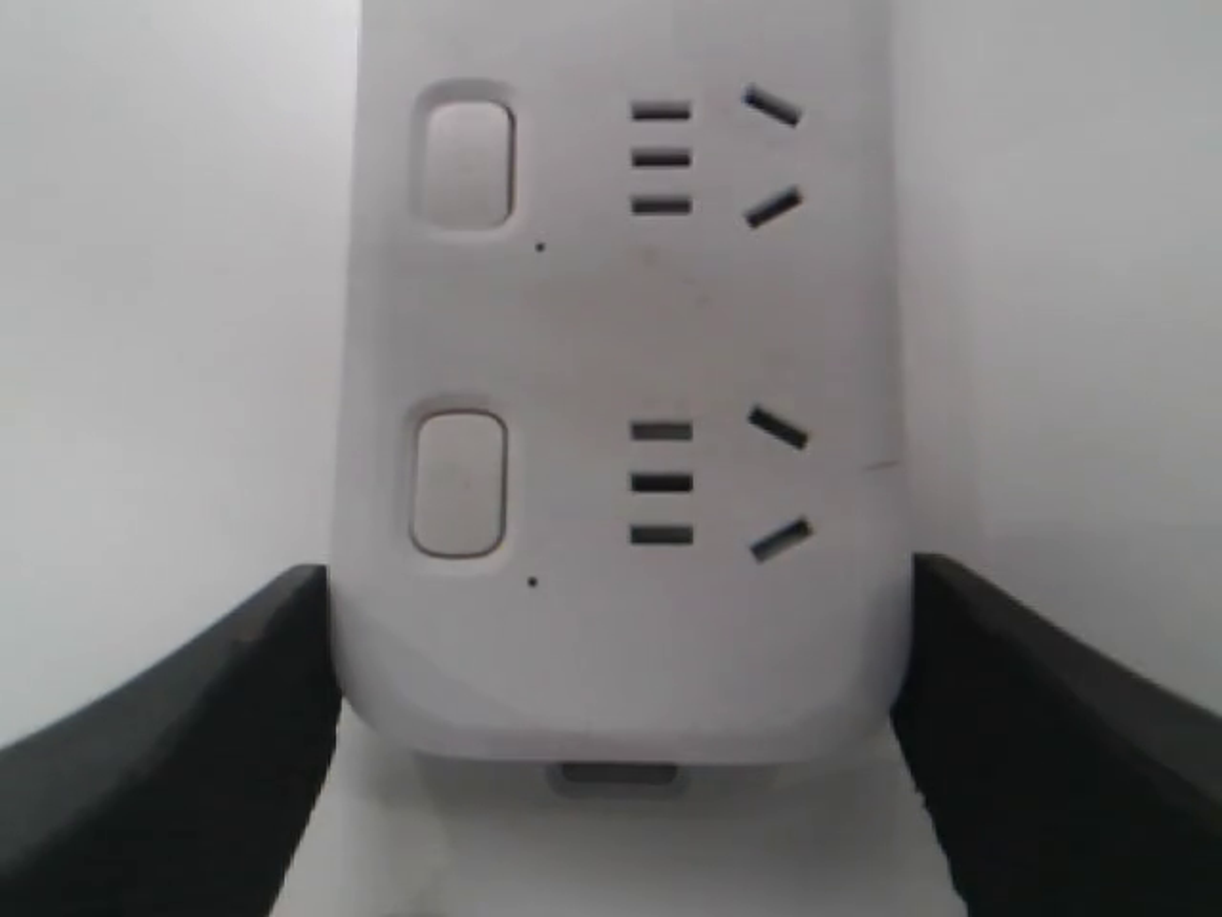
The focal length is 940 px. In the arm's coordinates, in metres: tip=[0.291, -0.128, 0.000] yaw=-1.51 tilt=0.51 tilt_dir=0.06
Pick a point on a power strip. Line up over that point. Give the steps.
Power strip: at (611, 344)
Going straight down, the gripper lands at: (620, 666)
Gap right in the image ≈ -0.001 m
Gap up in the image ≈ 0.039 m
Image right, in the arm's axes = (cos(yaw), sin(yaw)) = (cos(-1.51), sin(-1.51)) = (0.061, -0.998)
Image up, in the arm's axes = (-sin(yaw), cos(yaw)) = (0.998, 0.061)
Move = gap right × image right + gap up × image up = -0.001 × (0.061, -0.998) + 0.039 × (0.998, 0.061) = (0.039, 0.003) m
New position = tip + move = (0.291, -0.128) + (0.039, 0.003) = (0.330, -0.125) m
Distance to move = √(0.039² + 0.003²) = 0.039 m
Lined up to begin with (within 0.02 m)? 0.039 ≥ 0.02, so no
